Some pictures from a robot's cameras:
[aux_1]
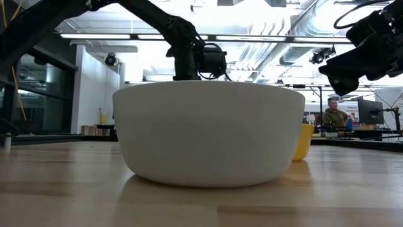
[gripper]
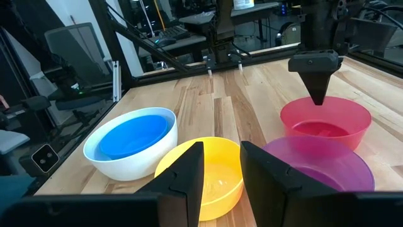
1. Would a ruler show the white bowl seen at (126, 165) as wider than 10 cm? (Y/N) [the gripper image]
Y
